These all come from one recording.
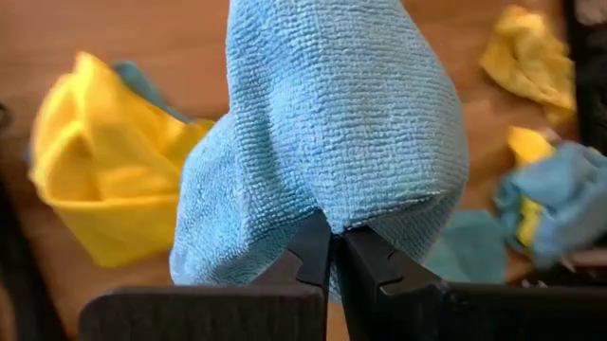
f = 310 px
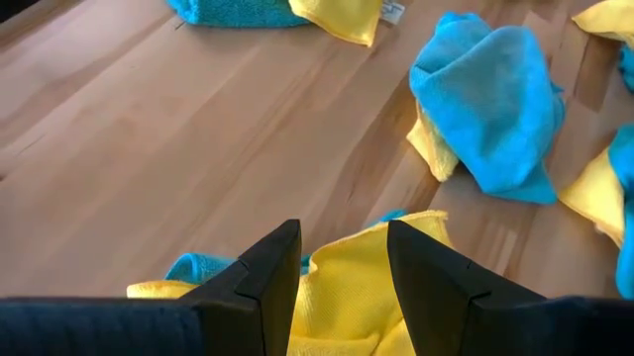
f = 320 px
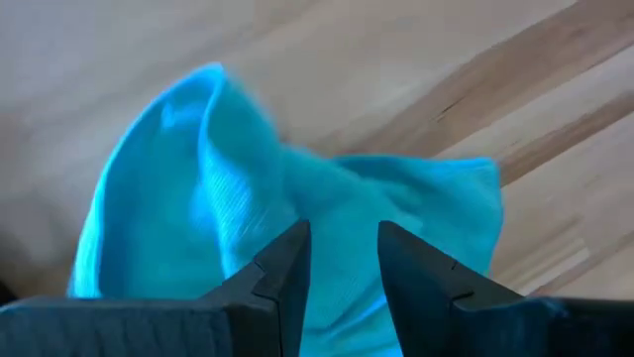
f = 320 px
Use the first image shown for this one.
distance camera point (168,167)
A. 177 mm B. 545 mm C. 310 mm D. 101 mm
C
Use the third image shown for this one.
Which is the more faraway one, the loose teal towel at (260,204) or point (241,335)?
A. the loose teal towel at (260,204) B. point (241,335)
A
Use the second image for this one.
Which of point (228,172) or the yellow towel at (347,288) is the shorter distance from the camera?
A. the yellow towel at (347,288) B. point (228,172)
A
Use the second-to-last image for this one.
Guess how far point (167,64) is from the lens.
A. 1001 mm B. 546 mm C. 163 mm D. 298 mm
D
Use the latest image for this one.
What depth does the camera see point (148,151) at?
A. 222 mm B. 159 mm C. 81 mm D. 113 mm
B
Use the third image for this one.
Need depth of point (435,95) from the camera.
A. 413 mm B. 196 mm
B
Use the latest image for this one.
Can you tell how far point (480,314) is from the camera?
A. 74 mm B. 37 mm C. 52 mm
C
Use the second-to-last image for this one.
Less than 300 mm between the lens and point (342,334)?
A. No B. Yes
B
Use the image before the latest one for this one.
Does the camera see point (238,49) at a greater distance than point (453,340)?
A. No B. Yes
B
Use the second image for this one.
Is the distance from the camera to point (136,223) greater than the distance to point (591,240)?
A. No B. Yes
A
